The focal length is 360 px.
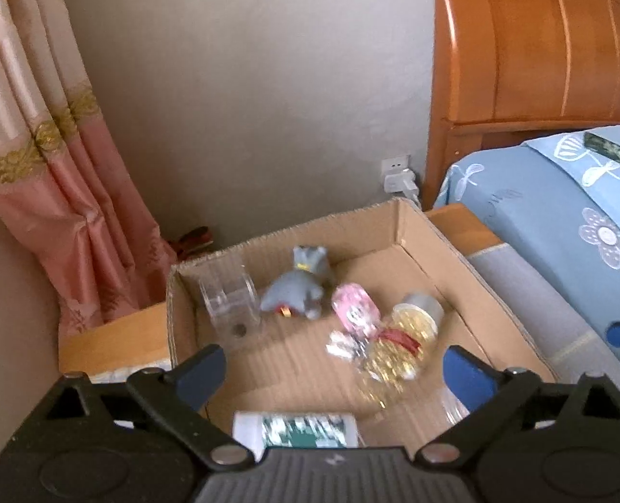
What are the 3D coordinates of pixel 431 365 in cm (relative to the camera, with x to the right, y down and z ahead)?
(10.2, 9.7, 28.3)

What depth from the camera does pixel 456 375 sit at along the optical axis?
119 mm

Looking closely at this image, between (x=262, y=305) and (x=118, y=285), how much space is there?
394 mm

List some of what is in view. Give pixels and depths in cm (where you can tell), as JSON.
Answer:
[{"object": "pink toy", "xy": [356, 312], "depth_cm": 30.5}, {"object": "capsule bottle", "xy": [402, 345], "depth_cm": 24.5}, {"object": "cardboard box", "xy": [455, 269], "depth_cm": 30.2}, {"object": "toy figurine", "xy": [297, 288], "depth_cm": 31.1}, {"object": "clear jar", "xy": [231, 300]}]

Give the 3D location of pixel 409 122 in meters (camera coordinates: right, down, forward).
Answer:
(0.262, -0.348, 0.890)

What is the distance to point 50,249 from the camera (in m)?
0.51

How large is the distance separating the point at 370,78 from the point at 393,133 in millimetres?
174

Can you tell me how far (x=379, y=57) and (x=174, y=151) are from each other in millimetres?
532

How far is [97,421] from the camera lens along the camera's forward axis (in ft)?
0.20

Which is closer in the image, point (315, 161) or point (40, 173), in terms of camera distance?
point (40, 173)

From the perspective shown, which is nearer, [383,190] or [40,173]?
[40,173]

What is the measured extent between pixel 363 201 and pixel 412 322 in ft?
2.60

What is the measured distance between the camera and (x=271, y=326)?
33.8cm

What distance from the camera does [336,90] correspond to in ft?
2.60

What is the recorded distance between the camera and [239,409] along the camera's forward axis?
273 millimetres

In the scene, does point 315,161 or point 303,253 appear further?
point 315,161

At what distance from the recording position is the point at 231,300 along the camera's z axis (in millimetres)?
279

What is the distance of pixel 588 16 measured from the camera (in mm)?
573
